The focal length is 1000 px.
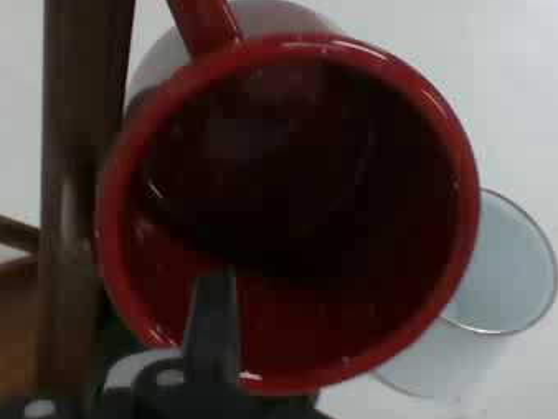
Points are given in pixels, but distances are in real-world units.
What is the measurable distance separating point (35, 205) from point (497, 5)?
1.240ft

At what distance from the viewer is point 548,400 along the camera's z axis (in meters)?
0.531

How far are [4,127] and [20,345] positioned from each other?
0.149 meters

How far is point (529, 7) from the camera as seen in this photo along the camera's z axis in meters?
0.730

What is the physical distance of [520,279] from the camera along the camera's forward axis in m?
0.474

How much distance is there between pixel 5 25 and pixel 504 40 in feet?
1.108

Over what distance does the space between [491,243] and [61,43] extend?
28.4cm

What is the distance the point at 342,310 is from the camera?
0.297 meters

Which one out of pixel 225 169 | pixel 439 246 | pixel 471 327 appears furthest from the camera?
pixel 471 327

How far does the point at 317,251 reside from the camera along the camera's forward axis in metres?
0.337

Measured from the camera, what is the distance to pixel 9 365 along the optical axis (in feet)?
1.469

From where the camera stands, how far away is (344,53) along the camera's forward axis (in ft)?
0.765

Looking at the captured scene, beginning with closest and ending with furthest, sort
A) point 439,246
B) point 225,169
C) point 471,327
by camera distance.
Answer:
point 439,246, point 225,169, point 471,327

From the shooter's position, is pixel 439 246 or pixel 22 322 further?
pixel 22 322

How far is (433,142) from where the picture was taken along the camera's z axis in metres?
0.269

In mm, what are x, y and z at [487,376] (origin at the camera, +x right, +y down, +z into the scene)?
(110, 88, 528)

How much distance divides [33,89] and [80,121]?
31.1cm

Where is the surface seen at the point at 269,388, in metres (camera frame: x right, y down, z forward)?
(-0.002, 0.047, 0.267)

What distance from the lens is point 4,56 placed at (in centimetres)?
58.3

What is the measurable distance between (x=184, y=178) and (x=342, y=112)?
0.057 meters

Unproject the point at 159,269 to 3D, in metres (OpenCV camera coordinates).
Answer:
(-0.035, 0.018, 0.293)

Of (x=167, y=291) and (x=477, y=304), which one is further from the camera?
(x=477, y=304)

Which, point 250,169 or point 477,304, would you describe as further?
point 477,304
